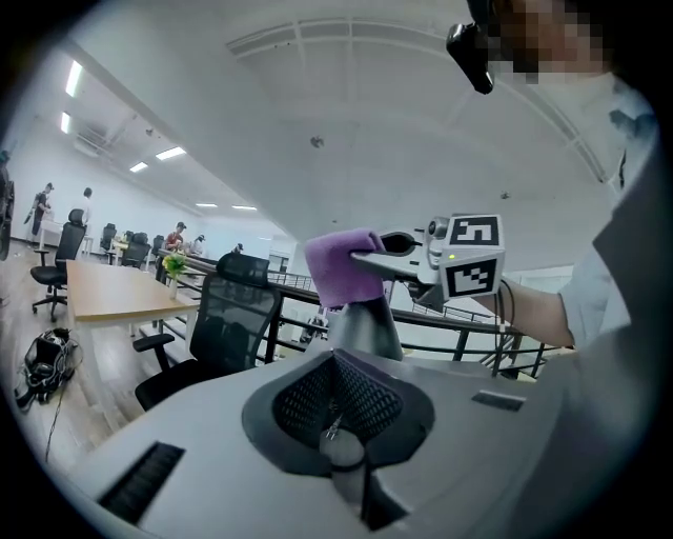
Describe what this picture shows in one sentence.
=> A fisheye view of a bright office shows a gripper with black-and-white markers holding a purple cloth, with desks, office chairs and several people in the background.
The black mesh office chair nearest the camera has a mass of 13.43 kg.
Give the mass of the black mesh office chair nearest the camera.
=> The nearest black mesh office chair has a mass of 13.43 kg.
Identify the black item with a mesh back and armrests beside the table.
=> It is an office chair.
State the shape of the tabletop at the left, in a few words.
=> Roughly rectangular
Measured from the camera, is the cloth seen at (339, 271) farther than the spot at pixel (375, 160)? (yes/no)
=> no
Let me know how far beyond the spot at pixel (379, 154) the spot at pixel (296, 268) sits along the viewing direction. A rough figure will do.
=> 3.7 meters
